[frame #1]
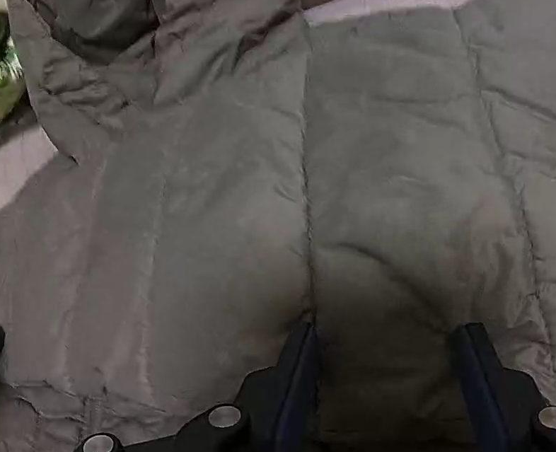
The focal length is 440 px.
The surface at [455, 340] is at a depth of 0.102m.
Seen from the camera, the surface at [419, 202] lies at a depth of 0.126m.
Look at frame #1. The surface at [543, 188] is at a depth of 0.111m.
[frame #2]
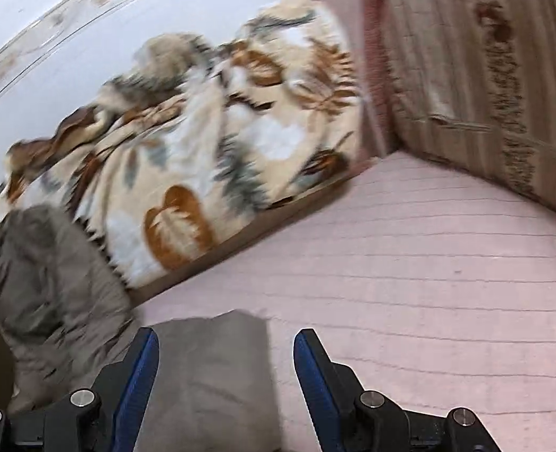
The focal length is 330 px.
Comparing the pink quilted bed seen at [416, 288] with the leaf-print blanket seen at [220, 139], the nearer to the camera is the pink quilted bed.
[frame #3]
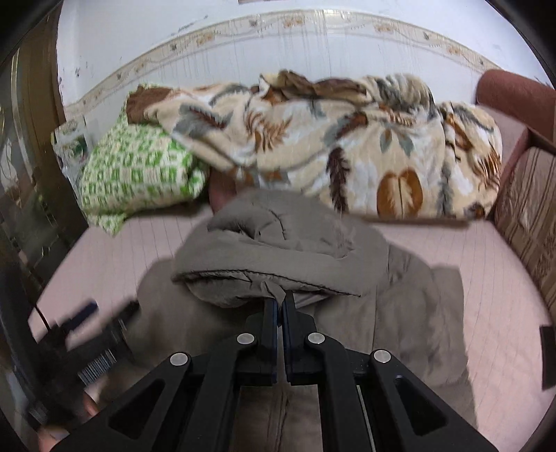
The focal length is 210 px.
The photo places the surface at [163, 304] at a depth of 0.255m.
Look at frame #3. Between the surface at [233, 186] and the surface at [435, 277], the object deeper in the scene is the surface at [233, 186].
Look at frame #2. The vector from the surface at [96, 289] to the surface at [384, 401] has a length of 0.399m.
